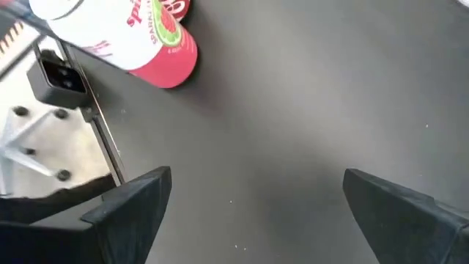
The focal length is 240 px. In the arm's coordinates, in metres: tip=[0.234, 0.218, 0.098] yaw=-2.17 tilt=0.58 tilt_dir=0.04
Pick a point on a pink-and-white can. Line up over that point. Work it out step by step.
Pink-and-white can: pixel (139, 37)
Going straight down, the gripper lands at: (291, 165)
Error right in the picture ≈ -0.095 m
Error up in the picture ≈ 0.093 m
Picture right, in the arm's axes = (cos(yaw), sin(yaw)) = (cos(-2.17), sin(-2.17)) = (-0.564, -0.826)
Picture up, in the arm's axes = (-sin(yaw), cos(yaw)) = (0.826, -0.564)
Move = error right × picture right + error up × picture up = -0.095 × (-0.564, -0.826) + 0.093 × (0.826, -0.564) = (0.130, 0.026) m
Target = tip + move = (0.234, 0.218) + (0.130, 0.026) = (0.364, 0.244) m
Length of the move = √(0.130² + 0.026²) = 0.133 m
Already lined up (within 0.02 m)? 0.133 ≥ 0.02, so no
